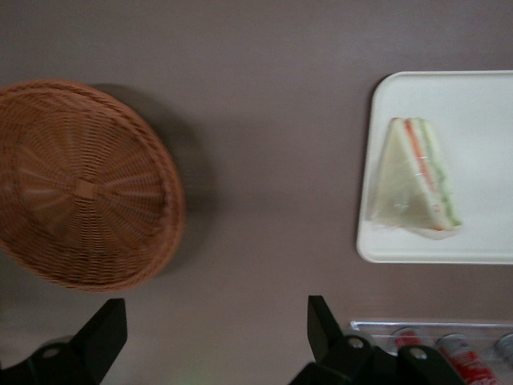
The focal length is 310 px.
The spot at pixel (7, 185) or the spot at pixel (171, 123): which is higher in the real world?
spot at pixel (7, 185)

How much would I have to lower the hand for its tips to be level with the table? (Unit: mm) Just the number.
285

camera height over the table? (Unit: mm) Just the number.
419

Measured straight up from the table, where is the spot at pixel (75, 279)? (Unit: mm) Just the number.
50

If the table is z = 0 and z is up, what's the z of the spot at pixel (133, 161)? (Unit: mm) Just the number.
16

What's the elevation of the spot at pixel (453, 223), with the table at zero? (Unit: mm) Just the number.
18

